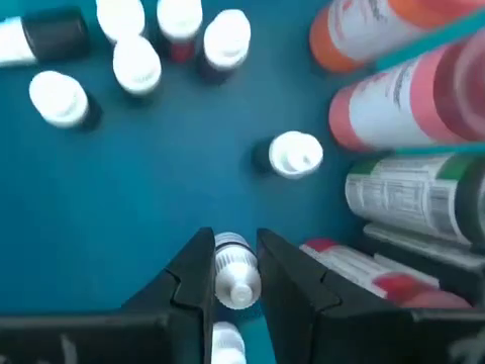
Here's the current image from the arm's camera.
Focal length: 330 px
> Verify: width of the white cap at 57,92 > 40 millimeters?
No
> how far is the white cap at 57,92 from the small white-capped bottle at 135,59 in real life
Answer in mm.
Somewhere around 31 millimeters.
